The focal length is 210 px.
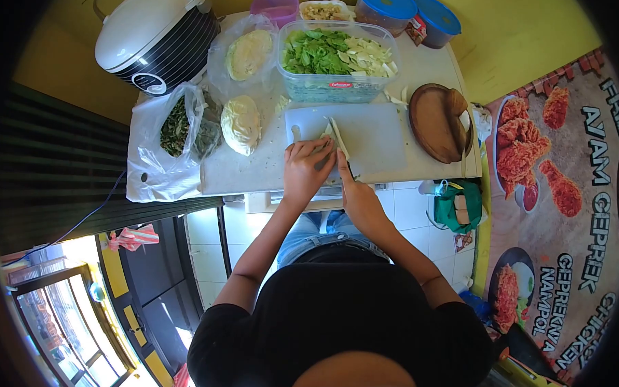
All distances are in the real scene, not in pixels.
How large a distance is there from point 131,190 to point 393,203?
1408 mm

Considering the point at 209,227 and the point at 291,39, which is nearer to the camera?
the point at 291,39

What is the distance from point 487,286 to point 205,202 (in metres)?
2.10

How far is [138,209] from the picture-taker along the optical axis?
542 mm

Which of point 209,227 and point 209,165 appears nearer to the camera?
point 209,165

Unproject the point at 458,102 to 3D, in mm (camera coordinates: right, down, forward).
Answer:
(339, -207, 357)

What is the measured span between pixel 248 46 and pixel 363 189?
0.37m

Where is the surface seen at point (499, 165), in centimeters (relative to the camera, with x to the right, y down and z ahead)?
(138.4, -19.6, 105.0)

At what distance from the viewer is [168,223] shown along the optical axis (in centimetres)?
121.4

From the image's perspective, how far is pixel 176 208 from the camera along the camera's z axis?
0.75 meters

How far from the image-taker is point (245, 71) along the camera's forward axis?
1.217 ft

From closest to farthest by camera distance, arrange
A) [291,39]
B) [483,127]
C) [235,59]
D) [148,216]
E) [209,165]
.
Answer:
[291,39] < [235,59] < [209,165] < [148,216] < [483,127]

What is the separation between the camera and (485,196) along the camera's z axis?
48.76 inches

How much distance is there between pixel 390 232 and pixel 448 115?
31.7cm

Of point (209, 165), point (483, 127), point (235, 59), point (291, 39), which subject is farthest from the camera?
point (483, 127)

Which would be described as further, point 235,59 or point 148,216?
point 148,216

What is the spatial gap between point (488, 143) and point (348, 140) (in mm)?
1504

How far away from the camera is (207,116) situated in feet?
1.23

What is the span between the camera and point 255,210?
43.0 centimetres

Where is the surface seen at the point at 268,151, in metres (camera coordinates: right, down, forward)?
(-0.083, -0.085, 0.410)

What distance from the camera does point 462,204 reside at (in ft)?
3.67

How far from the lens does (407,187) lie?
1.37m

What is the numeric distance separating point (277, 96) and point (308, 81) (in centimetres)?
11.4
